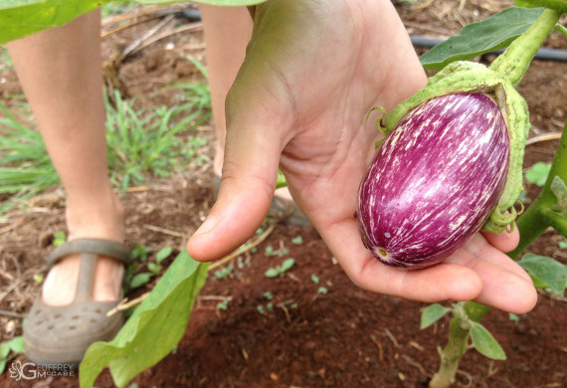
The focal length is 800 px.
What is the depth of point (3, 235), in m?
0.735
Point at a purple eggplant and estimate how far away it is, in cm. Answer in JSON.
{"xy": [435, 181], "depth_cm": 41.9}
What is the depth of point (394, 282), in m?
0.451
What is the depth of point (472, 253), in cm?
46.4
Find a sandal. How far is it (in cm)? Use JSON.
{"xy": [76, 315], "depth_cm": 61.5}
